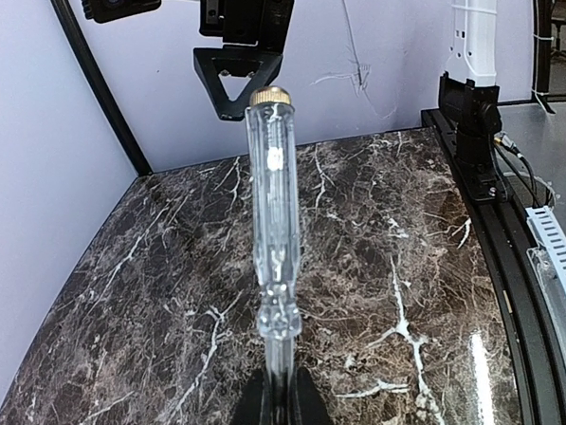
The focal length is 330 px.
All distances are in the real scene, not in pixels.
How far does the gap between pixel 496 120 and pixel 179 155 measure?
2.371ft

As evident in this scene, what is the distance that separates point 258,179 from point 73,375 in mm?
472

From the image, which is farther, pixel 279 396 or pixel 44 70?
pixel 44 70

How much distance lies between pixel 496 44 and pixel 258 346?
70.6cm

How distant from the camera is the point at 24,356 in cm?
42.5

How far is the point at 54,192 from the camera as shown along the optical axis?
1.860 ft

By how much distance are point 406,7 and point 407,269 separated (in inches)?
19.37

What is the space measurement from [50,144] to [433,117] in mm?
815

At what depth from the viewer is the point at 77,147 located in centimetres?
63.6

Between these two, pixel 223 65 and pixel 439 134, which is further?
pixel 439 134

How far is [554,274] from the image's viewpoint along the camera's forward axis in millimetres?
283

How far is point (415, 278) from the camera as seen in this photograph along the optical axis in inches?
14.00

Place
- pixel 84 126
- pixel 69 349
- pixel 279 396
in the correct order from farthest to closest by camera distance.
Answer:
pixel 84 126
pixel 69 349
pixel 279 396

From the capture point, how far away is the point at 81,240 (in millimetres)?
624

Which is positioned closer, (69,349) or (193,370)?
(193,370)

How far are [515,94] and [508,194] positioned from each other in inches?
14.03

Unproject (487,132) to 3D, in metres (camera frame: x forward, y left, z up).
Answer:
(0.381, -0.284, 0.109)

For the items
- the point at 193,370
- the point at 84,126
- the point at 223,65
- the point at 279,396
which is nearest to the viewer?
the point at 279,396

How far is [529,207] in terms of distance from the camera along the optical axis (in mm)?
372

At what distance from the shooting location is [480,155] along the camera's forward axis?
1.403 feet

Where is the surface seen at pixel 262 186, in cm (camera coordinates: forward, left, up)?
(8.9, 0.6, 0.7)

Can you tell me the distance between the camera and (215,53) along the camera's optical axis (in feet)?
0.707

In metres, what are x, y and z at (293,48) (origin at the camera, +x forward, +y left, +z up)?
(0.603, -0.023, 0.331)
